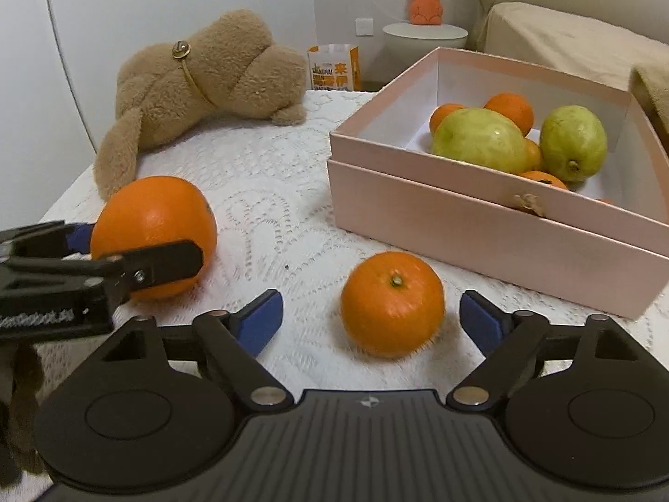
Vertical direction of the orange at column 392, row 301 from the brown plush dog in the frame: down
If the pink box at column 605, row 257 were picked up and set down at the brown plush dog, it would have traveled across the image to the left.
In the image, the orange at column 392, row 301 is, relative to the brown plush dog, on the right.
Pushing the brown plush dog to the orange at column 392, row 301 moves it, in depth from the camera, closer
depth from camera, the brown plush dog vs the pink box at column 605, row 257: farther
